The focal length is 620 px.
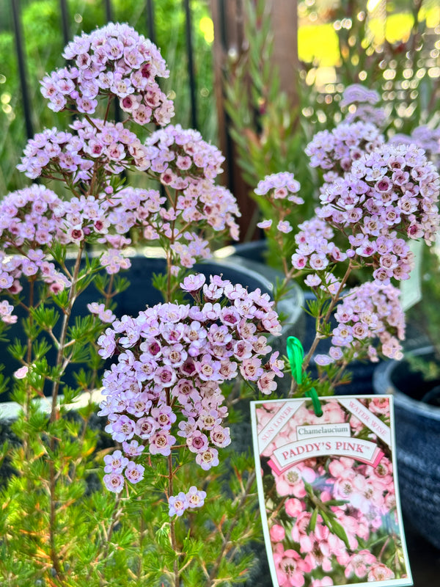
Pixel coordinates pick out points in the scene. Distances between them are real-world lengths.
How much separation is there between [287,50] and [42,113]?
124cm

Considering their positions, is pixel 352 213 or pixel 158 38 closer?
pixel 352 213

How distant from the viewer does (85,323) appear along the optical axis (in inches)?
24.7

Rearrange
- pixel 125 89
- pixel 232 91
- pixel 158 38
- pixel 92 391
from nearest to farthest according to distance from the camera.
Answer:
pixel 125 89 < pixel 92 391 < pixel 232 91 < pixel 158 38

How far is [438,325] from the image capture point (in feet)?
4.39

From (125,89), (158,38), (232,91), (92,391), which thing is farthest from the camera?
(158,38)

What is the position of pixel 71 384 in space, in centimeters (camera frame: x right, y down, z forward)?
(-23, 14, 97)

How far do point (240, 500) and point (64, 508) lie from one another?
189 millimetres

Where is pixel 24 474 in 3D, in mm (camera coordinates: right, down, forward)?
(-200, 185, 638)

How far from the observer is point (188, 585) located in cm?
55

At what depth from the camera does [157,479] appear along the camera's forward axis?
0.51m

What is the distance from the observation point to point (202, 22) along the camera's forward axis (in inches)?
115

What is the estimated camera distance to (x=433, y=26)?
6.50 ft

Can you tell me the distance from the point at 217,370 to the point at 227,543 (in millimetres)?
228

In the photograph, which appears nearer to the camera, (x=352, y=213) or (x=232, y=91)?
(x=352, y=213)

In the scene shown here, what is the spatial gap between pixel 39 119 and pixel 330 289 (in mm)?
2053

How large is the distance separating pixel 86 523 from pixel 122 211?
32 cm

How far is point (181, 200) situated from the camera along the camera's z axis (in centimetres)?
66

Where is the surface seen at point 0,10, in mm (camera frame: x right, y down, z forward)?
(-1259, -1621, 3572)

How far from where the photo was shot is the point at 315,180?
1.38m

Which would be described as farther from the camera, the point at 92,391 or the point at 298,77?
the point at 298,77

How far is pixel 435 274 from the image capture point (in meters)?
1.30

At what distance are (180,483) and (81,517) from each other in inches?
4.3
